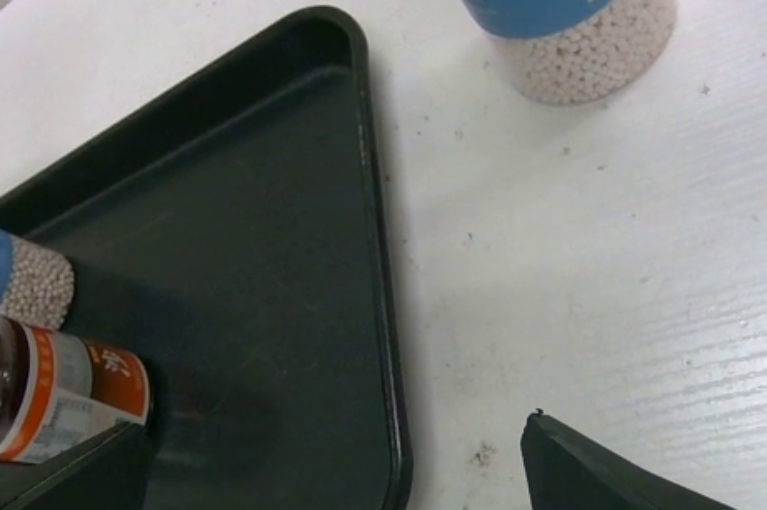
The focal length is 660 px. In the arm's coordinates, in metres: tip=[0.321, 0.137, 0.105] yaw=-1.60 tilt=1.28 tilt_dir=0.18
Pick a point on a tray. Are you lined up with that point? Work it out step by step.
Tray: at (217, 225)
Where the gripper would land if lowered vertically: (487, 478)
Offset right in the image ≈ -0.125 m
Offset up in the image ≈ 0.133 m
Image right, in the arm's axes = (cos(yaw), sin(yaw)) = (cos(-1.60), sin(-1.60)) = (-0.029, -1.000)
Image up, in the arm's axes = (-sin(yaw), cos(yaw)) = (1.000, -0.029)
Move = offset right × image right + offset up × image up = -0.125 × (-0.029, -1.000) + 0.133 × (1.000, -0.029) = (0.137, 0.121) m
Goal = tip + move = (0.321, 0.137) + (0.137, 0.121) = (0.458, 0.258) m
Distance to move = √(0.137² + 0.121²) = 0.183 m
Lined up (within 0.02 m)? 0.183 ≥ 0.02, so no
